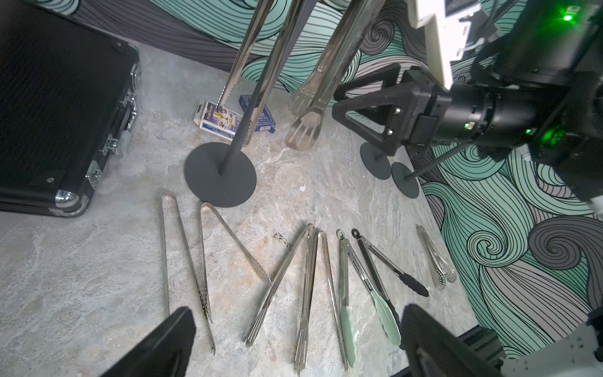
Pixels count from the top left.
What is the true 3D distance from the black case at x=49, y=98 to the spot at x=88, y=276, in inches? about 9.5 in
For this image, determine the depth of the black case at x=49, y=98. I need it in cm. about 29.5 cm
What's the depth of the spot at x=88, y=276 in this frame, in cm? about 29.2 cm
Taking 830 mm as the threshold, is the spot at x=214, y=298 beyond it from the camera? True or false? false
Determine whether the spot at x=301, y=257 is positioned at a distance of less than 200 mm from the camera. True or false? false
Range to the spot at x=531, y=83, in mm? about 199 mm
